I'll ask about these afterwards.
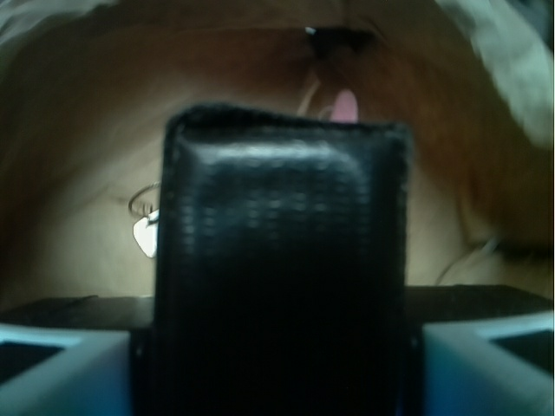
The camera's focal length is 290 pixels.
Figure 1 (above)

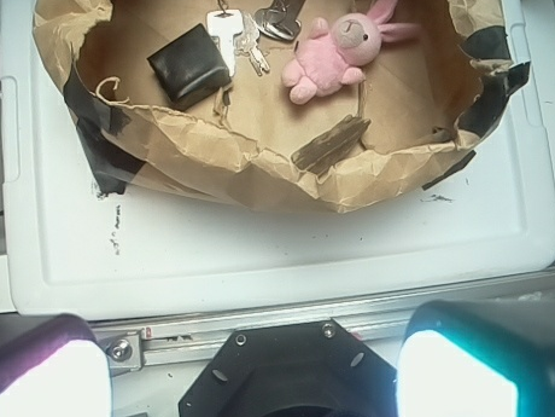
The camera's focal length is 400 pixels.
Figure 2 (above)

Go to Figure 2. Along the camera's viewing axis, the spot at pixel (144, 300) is 11.5 inches out.
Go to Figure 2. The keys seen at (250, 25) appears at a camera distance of 11.9 inches.
